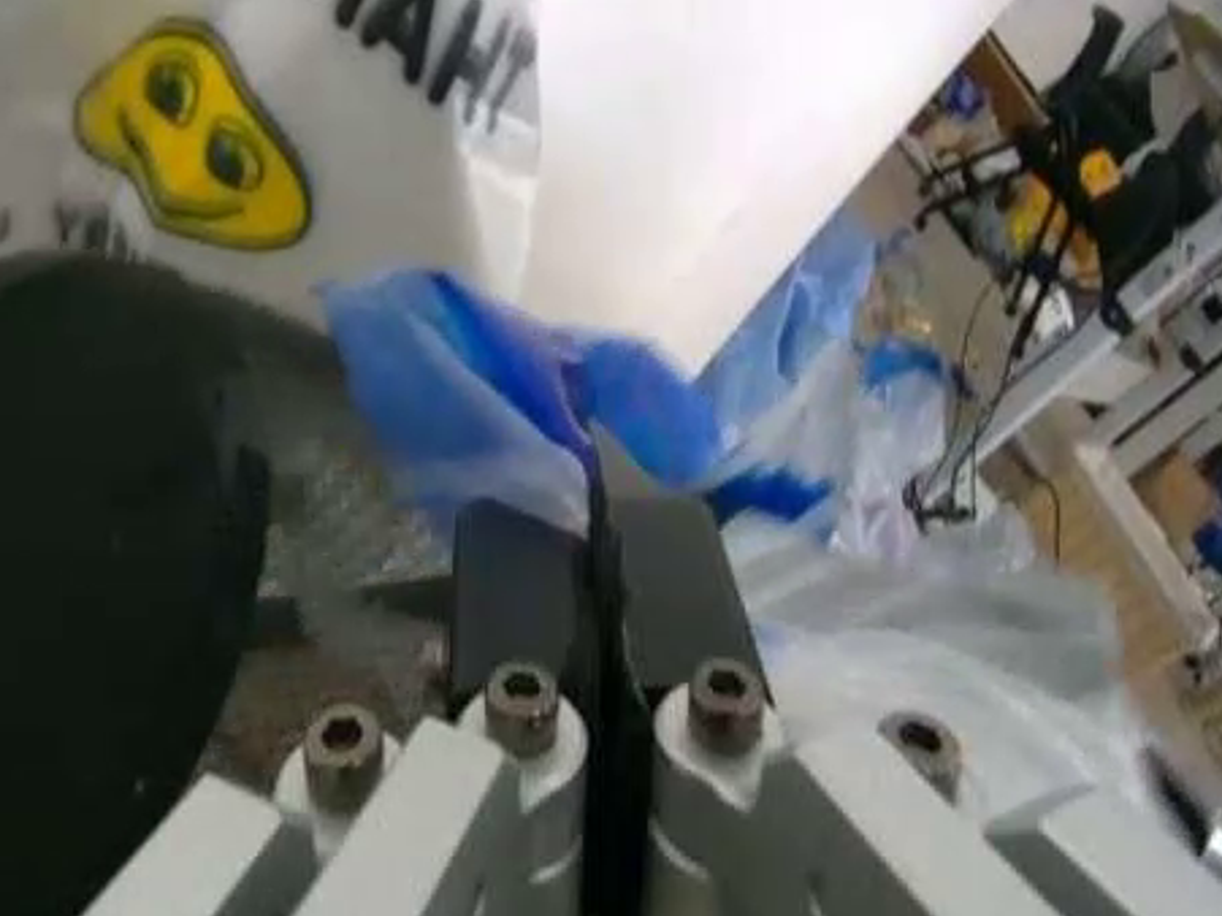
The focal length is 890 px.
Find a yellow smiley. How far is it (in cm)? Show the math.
Position in the image: (174, 115)
Edge pixels: (143, 201), (258, 106)
Size in the image = sqrt((258 - 143)^2 + (201 - 106)^2) = 149 px
True size: about 5.4 cm
Distance = focal length * true size / size in the image = 890 * 5.4 / 149 = 32.3 cm
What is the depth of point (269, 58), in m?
0.324
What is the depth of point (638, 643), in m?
0.099
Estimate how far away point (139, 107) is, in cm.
32.3
